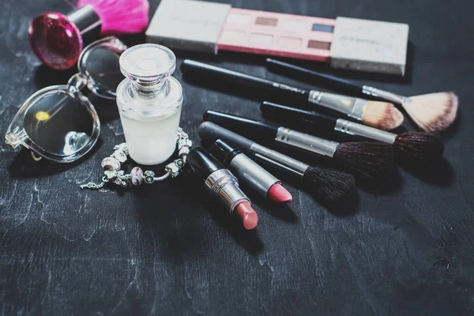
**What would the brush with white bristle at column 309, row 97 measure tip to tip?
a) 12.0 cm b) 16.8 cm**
b

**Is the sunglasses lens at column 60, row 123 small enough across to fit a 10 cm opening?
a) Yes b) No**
a

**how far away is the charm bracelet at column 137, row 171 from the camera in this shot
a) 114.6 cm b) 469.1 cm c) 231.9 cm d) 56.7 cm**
d

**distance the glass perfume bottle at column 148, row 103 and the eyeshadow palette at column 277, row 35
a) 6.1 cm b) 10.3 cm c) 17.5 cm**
c

